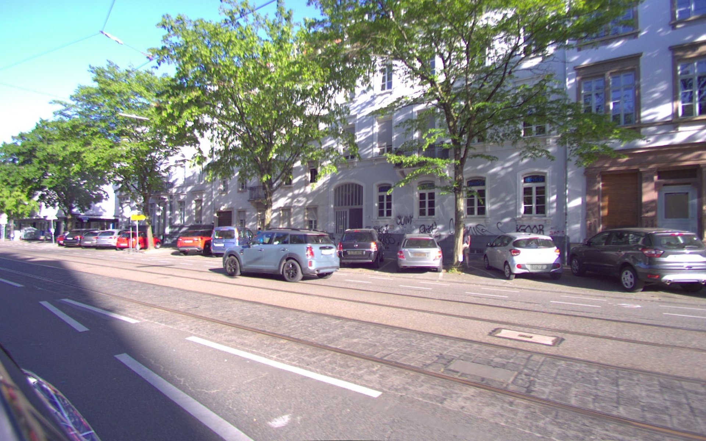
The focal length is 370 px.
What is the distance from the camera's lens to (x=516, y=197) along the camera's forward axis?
17.3m

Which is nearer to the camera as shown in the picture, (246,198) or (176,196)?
(246,198)

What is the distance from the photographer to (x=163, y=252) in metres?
29.3

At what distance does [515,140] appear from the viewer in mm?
17179

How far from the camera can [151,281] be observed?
36.0ft

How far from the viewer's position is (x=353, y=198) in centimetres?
2289

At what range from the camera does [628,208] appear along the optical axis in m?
15.0

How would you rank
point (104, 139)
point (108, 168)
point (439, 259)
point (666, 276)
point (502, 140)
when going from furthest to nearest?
point (104, 139)
point (108, 168)
point (502, 140)
point (439, 259)
point (666, 276)

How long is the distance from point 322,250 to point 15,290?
767 cm

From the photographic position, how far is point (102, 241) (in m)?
30.1

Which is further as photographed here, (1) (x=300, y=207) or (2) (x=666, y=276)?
(1) (x=300, y=207)

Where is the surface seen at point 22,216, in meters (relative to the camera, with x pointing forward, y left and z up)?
(52.62, 46.53, 0.40)

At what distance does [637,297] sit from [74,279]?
15650 millimetres

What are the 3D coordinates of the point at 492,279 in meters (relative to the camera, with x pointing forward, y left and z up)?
(12.50, -4.94, -2.00)

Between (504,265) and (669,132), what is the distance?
8538 millimetres

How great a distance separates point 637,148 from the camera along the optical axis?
14448mm

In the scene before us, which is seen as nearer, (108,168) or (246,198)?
(108,168)

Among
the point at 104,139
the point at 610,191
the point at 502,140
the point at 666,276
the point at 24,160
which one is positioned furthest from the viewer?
the point at 24,160

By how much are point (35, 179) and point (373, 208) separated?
30734 mm

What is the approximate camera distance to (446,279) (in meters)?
12.6

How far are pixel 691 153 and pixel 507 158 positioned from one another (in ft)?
21.2

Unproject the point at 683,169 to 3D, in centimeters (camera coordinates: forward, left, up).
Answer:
(1411, -1293, 187)

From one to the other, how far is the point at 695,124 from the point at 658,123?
3.61 ft
